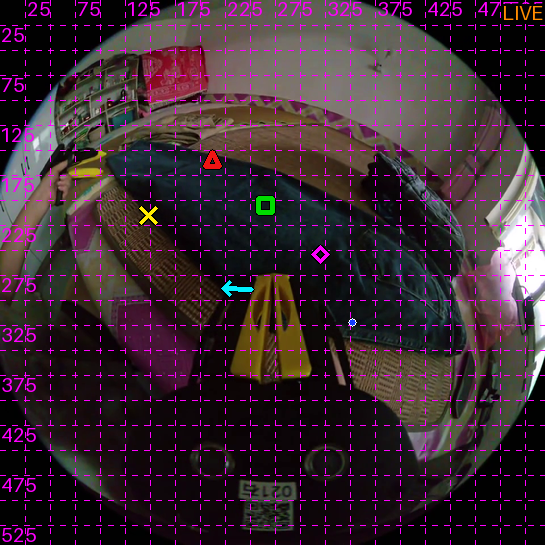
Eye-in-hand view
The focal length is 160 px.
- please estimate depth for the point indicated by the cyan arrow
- About 24.0 centimeters from the camera.
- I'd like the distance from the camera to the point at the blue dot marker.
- 22.9 centimeters, roughly.
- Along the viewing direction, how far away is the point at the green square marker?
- Roughly 31.7 centimeters from the viewpoint.
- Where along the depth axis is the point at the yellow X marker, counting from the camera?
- That's 28.6 centimeters.
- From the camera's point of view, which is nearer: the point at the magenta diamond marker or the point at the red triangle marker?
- The point at the magenta diamond marker is nearer the lens.
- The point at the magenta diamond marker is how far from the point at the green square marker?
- About 15.4 centimeters apart.
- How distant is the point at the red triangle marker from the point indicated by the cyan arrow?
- Around 43.3 centimeters.
